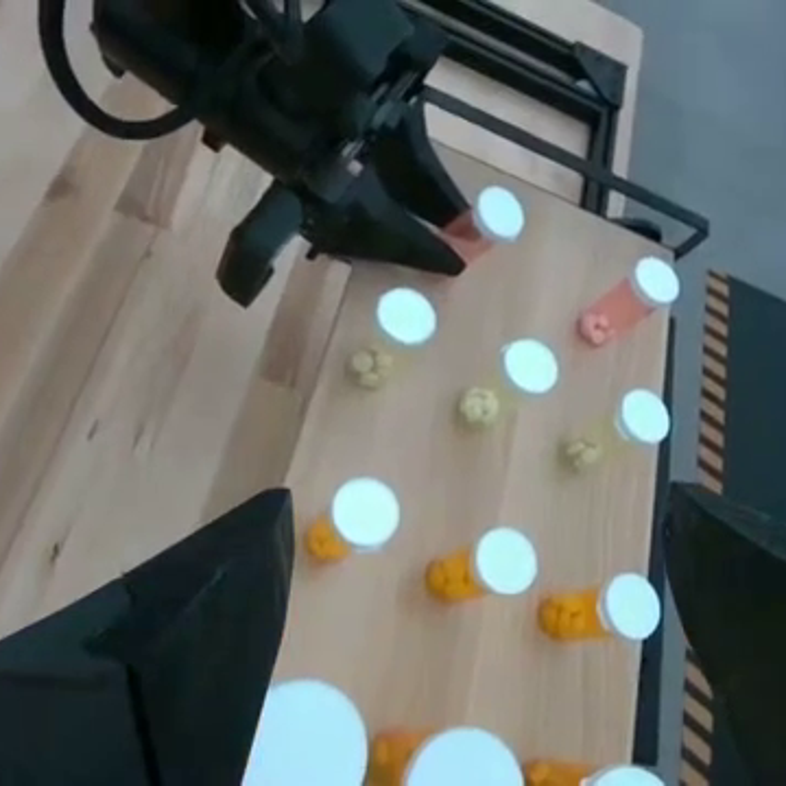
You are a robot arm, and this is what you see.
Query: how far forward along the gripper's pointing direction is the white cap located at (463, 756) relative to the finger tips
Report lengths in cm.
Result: Moving straight along its axis, the tool tip reaches the level of the white cap located at (463, 756) after 8.8 cm.
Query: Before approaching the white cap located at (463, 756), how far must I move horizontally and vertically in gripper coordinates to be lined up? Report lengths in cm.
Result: The in-plane displacement from the gripper axis to the white cap located at (463, 756) amounts to 0.7 cm to the right and 14.7 cm down.
